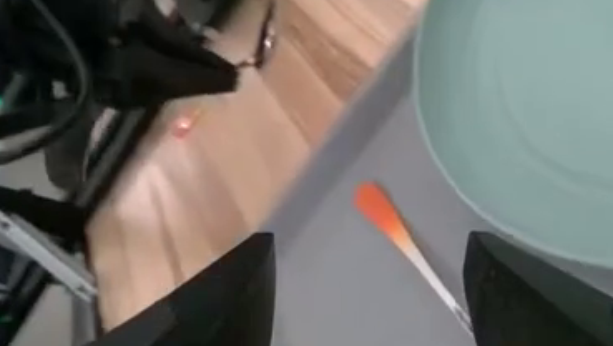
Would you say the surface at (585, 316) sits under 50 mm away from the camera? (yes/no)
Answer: No.
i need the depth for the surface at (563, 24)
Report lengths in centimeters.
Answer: 29.0 cm.
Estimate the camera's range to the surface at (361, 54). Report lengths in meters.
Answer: 0.411 m.
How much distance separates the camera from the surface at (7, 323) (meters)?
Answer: 0.780 m.
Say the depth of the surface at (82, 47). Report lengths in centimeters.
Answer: 31.4 cm.
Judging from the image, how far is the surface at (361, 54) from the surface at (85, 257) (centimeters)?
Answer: 47.3 cm.
